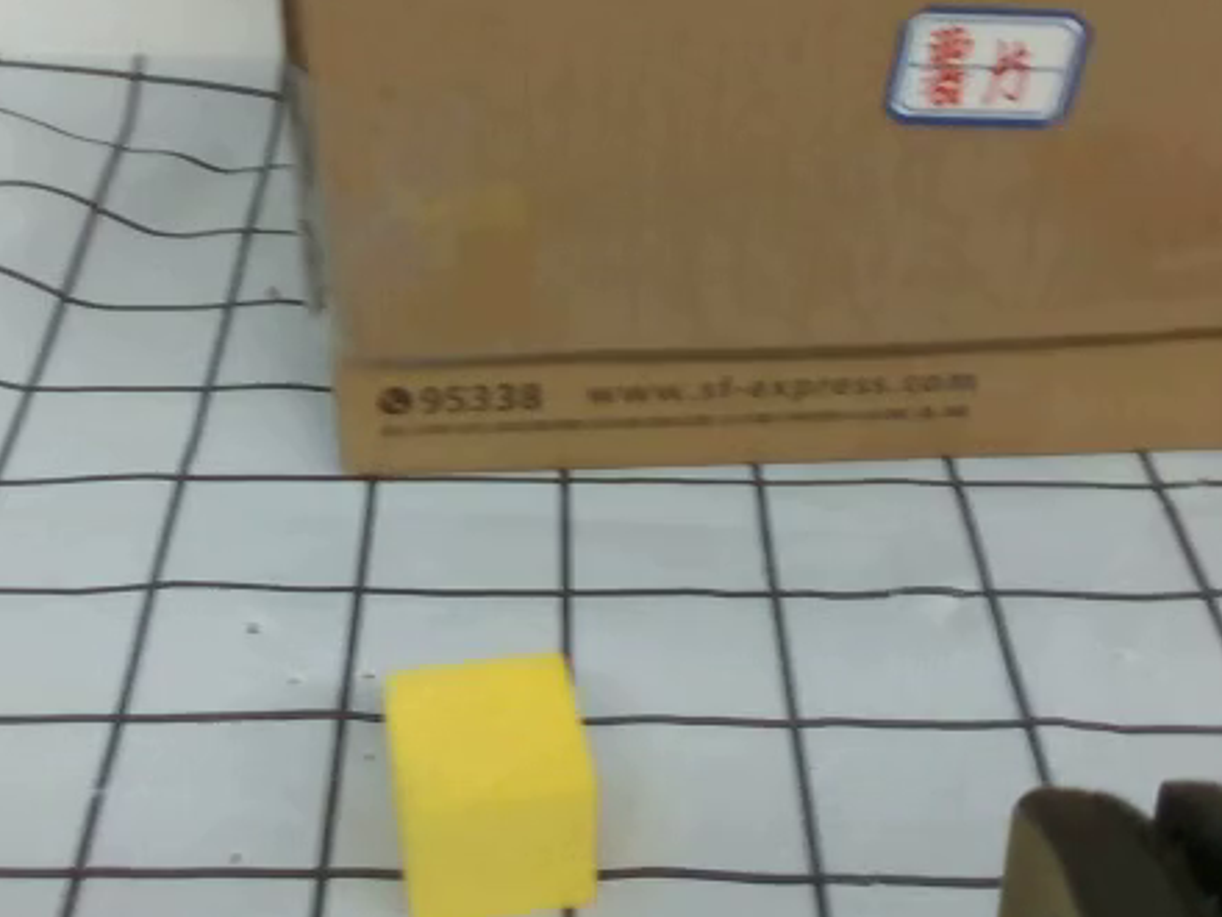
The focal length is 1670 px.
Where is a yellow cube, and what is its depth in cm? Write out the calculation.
Location: (490, 787)
Edge pixels: (392, 801), (591, 780)
Size in pixels = √((591 − 392)² + (801 − 780)²) = 200 px
Actual size ≈ 3.7 cm
Depth = focal length × actual size ÷ size in pixels = 1670 × 3.7 ÷ 200 = 30.9 cm
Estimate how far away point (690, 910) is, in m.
0.33
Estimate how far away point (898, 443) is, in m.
0.43
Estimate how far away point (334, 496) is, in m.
0.43
